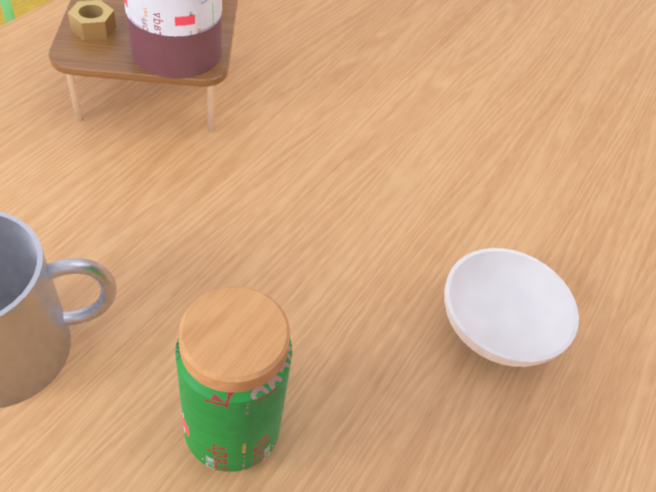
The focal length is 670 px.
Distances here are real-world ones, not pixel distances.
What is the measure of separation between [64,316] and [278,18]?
17.13 inches

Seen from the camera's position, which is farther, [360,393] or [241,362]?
[360,393]

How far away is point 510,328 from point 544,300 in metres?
0.036

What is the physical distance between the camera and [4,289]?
0.469 m

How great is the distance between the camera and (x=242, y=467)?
41.3 cm

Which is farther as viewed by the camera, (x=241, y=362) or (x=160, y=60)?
(x=160, y=60)

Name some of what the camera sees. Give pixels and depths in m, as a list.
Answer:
- nut (92, 20): 0.553 m
- bowl (510, 307): 0.523 m
- jar (233, 376): 0.327 m
- mug (38, 311): 0.393 m

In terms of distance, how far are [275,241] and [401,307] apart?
4.49 inches

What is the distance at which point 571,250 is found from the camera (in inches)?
22.62

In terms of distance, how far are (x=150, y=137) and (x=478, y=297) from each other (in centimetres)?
31.8

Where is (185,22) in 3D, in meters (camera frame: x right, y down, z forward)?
(-0.108, -0.170, 0.508)

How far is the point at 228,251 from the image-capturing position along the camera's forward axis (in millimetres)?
529

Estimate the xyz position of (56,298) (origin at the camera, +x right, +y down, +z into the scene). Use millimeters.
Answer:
(-172, 33, 422)

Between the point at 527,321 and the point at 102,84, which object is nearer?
the point at 527,321

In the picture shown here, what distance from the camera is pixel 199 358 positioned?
331mm

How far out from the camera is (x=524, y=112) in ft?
2.251

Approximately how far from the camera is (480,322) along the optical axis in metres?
0.511

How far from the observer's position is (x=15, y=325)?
37.9 cm
